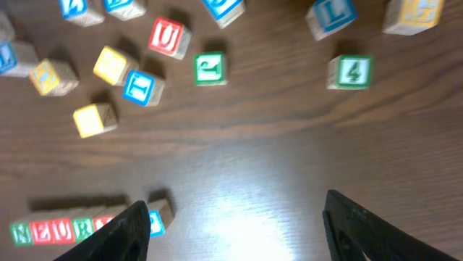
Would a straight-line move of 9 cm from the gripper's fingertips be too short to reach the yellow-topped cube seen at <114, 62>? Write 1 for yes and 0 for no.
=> 1
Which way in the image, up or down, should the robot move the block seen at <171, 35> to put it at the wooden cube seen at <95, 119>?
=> Down
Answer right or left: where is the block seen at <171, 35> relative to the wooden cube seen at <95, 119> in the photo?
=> Right
